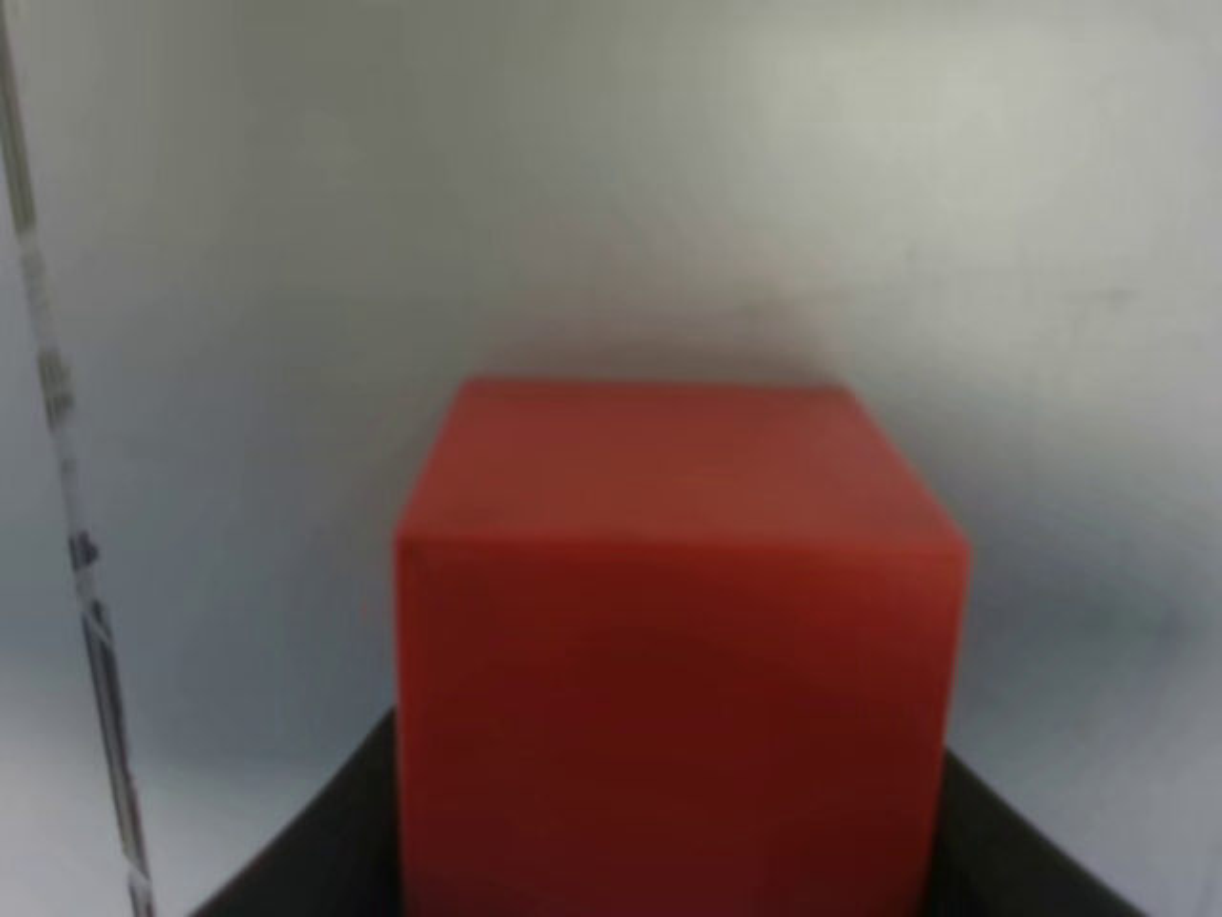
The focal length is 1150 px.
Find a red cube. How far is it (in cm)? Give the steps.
Position in the image: (680, 597)
Edges: (398, 648), (955, 648)
Span in the image = 955 − 398 = 557 px
Real span ≈ 3.8 cm
Depth = focal length × real span / span in the image = 1150 × 3.8 / 557 = 7.8 cm
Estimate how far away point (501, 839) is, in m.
0.084
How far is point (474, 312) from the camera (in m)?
0.115
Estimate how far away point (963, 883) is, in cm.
8.2
